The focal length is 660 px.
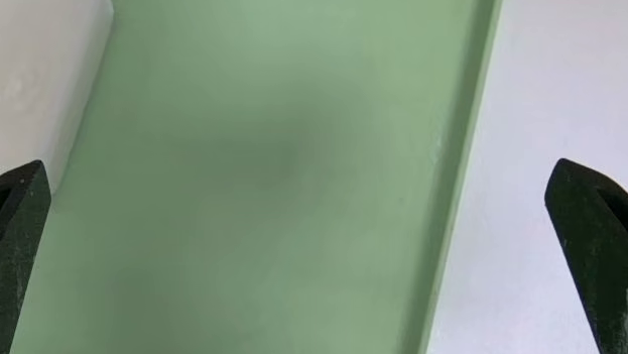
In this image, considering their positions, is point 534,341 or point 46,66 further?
point 534,341

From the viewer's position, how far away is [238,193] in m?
0.257

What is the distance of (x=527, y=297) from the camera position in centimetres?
26.2

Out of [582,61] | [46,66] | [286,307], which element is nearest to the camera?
[46,66]

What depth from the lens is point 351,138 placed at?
26.3 cm

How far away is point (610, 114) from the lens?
0.274 meters

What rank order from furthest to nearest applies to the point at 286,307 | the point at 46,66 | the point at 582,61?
the point at 582,61 > the point at 286,307 > the point at 46,66

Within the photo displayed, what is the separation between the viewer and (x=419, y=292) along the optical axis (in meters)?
0.256

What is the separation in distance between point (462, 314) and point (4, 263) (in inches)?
7.90

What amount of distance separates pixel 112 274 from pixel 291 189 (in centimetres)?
7.8

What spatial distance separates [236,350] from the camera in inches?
9.83

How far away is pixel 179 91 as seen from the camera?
0.854ft

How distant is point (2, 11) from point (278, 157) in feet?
0.383

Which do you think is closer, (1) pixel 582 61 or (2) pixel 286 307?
(2) pixel 286 307

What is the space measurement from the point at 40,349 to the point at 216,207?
89 millimetres

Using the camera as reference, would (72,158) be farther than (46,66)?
Yes

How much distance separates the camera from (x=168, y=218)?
25.4cm

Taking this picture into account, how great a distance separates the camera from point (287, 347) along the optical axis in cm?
25.1

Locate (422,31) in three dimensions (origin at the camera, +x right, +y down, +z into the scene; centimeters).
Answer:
(4.2, -5.7, 27.0)

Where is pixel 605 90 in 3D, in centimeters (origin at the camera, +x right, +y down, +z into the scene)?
(11.4, -3.4, 27.5)

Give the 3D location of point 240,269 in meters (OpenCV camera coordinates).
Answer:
(-0.029, 0.036, 0.253)

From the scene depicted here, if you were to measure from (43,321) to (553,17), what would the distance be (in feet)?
0.778

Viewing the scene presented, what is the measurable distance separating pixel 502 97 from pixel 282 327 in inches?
4.97
